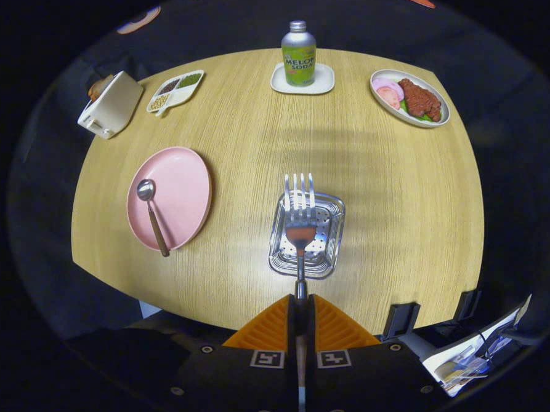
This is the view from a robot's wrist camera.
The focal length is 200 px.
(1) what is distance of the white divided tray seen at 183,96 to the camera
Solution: approx. 15.4in
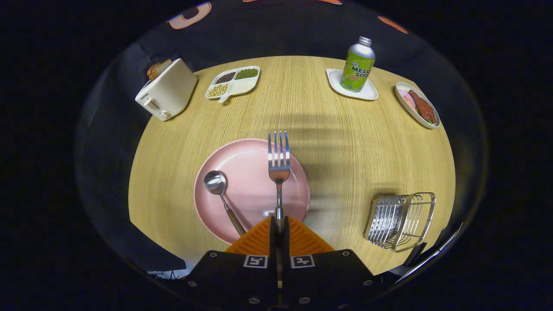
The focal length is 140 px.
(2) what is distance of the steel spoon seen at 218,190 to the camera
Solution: approx. 9.1in
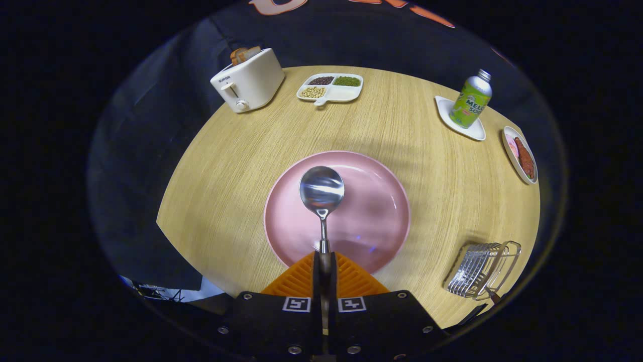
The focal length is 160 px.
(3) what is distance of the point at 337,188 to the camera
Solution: approx. 6.1in
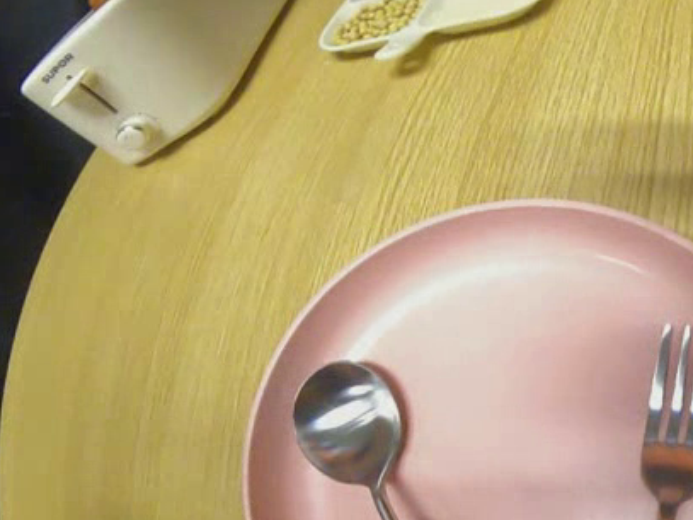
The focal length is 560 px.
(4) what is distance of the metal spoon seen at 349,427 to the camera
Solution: approx. 7.8in
